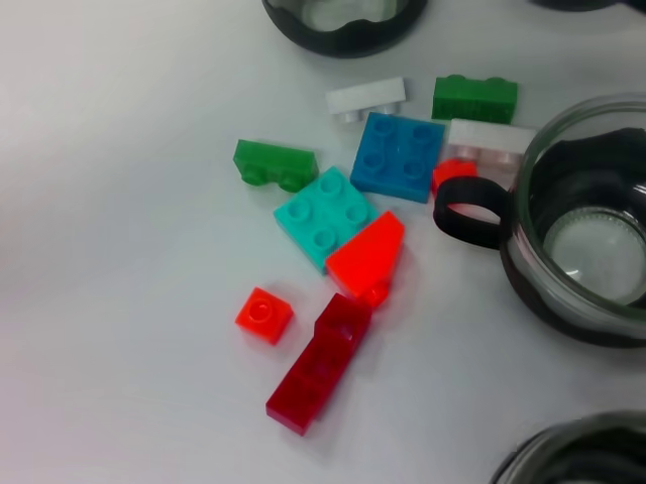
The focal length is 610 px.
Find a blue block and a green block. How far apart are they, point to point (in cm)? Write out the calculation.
Blue block: pixel (398, 155), depth ~ 24.0 cm
Green block: pixel (263, 163), depth ~ 24.3 cm
Difference in the image plane ~ 5.3 cm
Depth difference = 24.3 - 24.0 = 0.3 cm
Straight-line distance = sqrt(difference in the image plane**2 + depth difference**2) = sqrt(5.3**2 + 0.3**2) = 5.3 cm
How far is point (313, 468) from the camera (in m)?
0.208
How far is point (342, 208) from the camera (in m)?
0.236
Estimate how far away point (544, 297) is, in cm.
19.8
